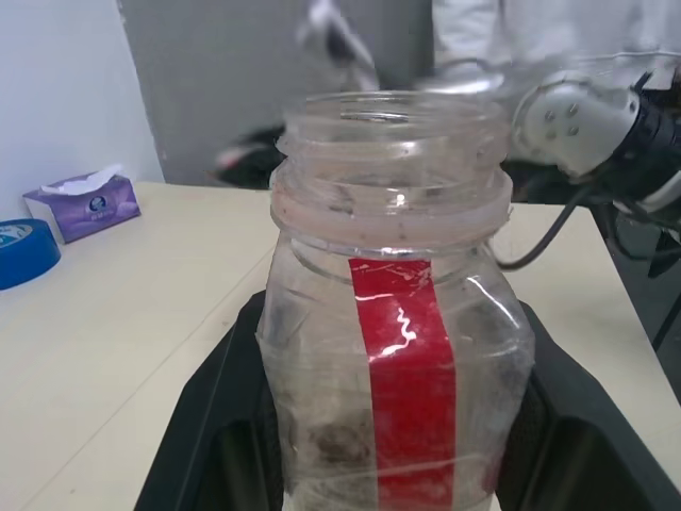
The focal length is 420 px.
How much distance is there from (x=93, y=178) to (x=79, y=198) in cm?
4.9

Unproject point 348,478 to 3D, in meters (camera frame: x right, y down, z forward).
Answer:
(0.001, 0.034, 0.064)

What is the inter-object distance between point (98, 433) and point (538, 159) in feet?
1.157

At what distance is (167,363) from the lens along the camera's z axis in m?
0.349

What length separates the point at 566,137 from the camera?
24.5cm

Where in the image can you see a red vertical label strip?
(409,372)

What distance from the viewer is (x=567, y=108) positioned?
0.776 feet

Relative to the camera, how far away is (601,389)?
0.209 feet

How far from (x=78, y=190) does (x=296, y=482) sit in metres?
0.631

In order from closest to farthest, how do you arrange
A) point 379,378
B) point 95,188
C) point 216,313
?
point 379,378, point 216,313, point 95,188

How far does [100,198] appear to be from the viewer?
0.589 meters

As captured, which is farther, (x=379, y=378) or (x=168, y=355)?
(x=168, y=355)

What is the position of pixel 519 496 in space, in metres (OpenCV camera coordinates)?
(0.028, 0.037, 0.065)

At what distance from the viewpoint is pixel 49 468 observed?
0.884 ft

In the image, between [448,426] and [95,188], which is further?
[95,188]

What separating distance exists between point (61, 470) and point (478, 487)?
304mm

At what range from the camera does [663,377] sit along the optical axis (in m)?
0.295

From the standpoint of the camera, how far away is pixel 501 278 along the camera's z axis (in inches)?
2.80
